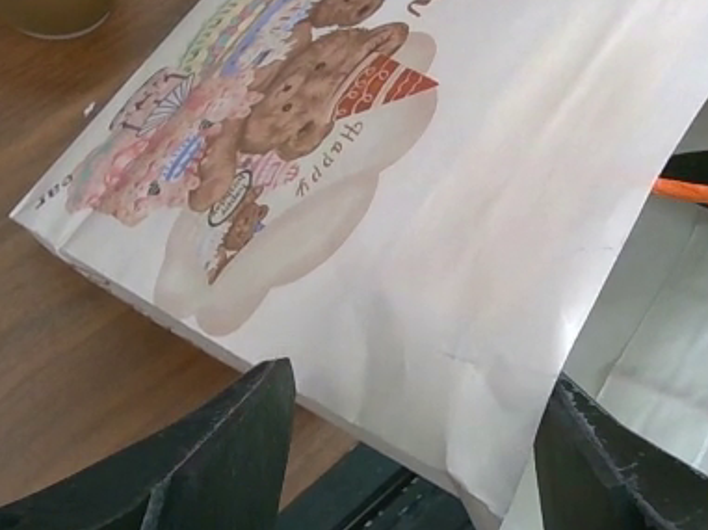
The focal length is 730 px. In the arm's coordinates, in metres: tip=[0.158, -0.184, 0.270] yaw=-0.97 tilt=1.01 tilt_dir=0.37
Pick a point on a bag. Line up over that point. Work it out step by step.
Bag: pixel (383, 162)
Going straight down, the gripper lands at: (410, 372)
Gap right in the image ≈ 0.003 m
Gap up in the image ≈ 0.052 m
Image right, in the arm's axes = (cos(yaw), sin(yaw)) = (cos(-0.97), sin(-0.97)) = (0.565, -0.825)
Image up, in the arm's axes = (-sin(yaw), cos(yaw)) = (0.825, 0.565)
Move = gap right × image right + gap up × image up = 0.003 × (0.565, -0.825) + 0.052 × (0.825, 0.565) = (0.045, 0.027) m
New position = tip + move = (0.158, -0.184) + (0.045, 0.027) = (0.203, -0.157) m
Length of the move = √(0.045² + 0.027²) = 0.052 m
Lined up already (within 0.02 m)? 0.052 ≥ 0.02, so no
